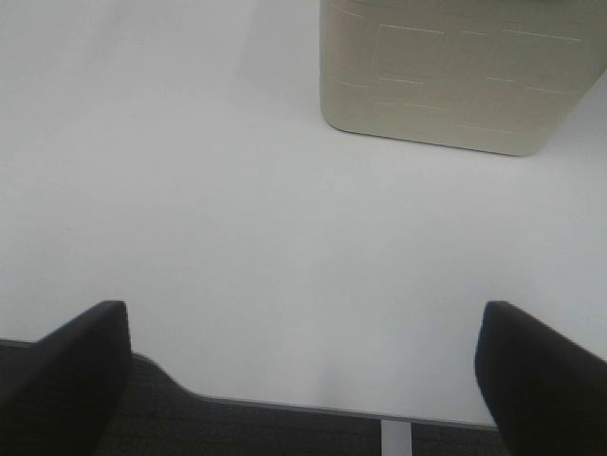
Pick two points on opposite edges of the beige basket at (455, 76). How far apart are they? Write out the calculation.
Real size ≈ 17.6 cm
Edges: (320, 78), (598, 78)
Size in the image = 598 - 320 = 278 px
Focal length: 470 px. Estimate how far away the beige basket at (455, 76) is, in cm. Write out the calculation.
Depth = focal length * real size / size in the image = 470 * 17.6 / 278 = 29.8 cm
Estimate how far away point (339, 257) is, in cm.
32.9
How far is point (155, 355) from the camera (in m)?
0.292
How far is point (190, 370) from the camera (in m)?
0.287
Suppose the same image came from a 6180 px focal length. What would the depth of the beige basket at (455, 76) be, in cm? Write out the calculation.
Depth = focal length * real size / size in the image = 6180 * 17.6 / 278 = 391.3 cm
